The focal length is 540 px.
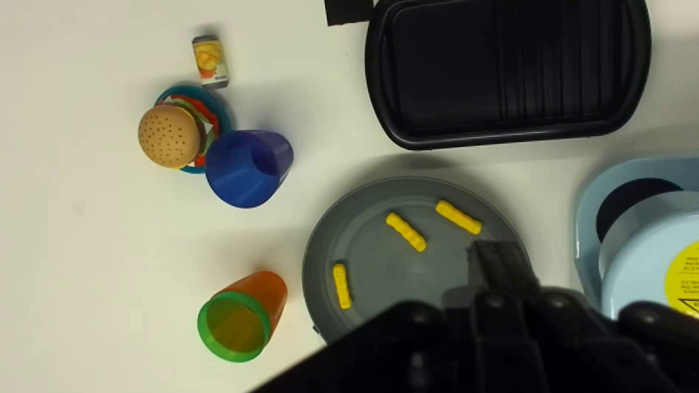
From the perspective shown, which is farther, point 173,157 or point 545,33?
point 173,157

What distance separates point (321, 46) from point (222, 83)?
0.383 feet

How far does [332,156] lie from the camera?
60.1cm

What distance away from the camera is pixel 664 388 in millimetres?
86

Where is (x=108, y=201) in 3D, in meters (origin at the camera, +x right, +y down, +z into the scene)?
(-0.297, 0.006, 0.698)

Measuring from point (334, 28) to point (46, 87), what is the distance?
1.201 feet

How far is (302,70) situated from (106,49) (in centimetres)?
23.6

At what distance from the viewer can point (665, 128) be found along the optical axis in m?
0.497

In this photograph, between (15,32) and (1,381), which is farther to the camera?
(1,381)

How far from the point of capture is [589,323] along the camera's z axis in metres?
0.114

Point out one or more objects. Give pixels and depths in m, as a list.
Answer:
- black tray (509,60): 0.515 m

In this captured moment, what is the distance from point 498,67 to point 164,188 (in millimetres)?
412

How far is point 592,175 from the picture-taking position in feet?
1.735

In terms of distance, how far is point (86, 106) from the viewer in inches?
26.42

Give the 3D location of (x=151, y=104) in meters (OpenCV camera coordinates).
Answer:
(-0.226, -0.106, 0.646)

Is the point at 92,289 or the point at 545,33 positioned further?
the point at 92,289

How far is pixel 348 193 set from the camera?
0.572 metres

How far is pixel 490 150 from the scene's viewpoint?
0.550 meters
